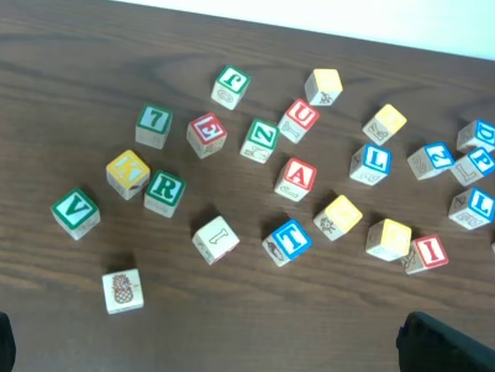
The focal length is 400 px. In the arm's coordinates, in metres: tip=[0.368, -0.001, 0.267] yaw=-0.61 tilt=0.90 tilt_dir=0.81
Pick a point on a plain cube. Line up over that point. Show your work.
Plain cube: pixel (124, 299)
Where the gripper would land: (141, 365)
Offset right in the image ≈ -0.019 m
Offset up in the image ≈ 0.049 m
Image right, in the arm's axes = (cos(yaw), sin(yaw)) = (cos(-0.61), sin(-0.61)) = (0.820, -0.573)
Image up, in the arm's axes = (-sin(yaw), cos(yaw)) = (0.573, 0.820)
Move = offset right × image right + offset up × image up = -0.019 × (0.820, -0.573) + 0.049 × (0.573, 0.820) = (0.012, 0.051) m
Target = tip + move = (0.368, -0.001) + (0.012, 0.051) = (0.380, 0.050) m
Length of the move = √(0.012² + 0.051²) = 0.052 m
Lined up before the move (within 0.02 m)? 0.052 ≥ 0.02, so no
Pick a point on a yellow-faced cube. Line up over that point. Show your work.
Yellow-faced cube: pixel (127, 168)
Where the gripper would land: (141, 365)
Offset right in the image ≈ -0.026 m
Offset up in the image ≈ 0.168 m
Image right, in the arm's axes = (cos(yaw), sin(yaw)) = (cos(-0.61), sin(-0.61)) = (0.820, -0.573)
Image up, in the arm's axes = (-sin(yaw), cos(yaw)) = (0.573, 0.820)
Move = offset right × image right + offset up × image up = -0.026 × (0.820, -0.573) + 0.168 × (0.573, 0.820) = (0.075, 0.153) m
Target = tip + move = (0.368, -0.001) + (0.075, 0.153) = (0.443, 0.152) m
Length of the move = √(0.075² + 0.153²) = 0.170 m
Lined up before the move (within 0.02 m)? 0.170 ≥ 0.02, so no
